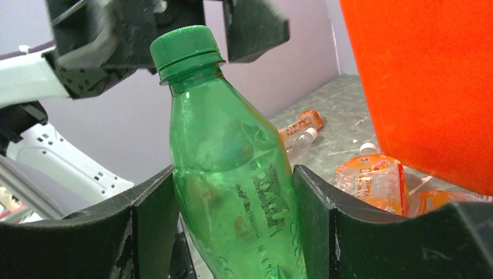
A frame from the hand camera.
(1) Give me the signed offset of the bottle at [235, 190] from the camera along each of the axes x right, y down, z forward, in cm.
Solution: -0.6, 2.1, 10.3
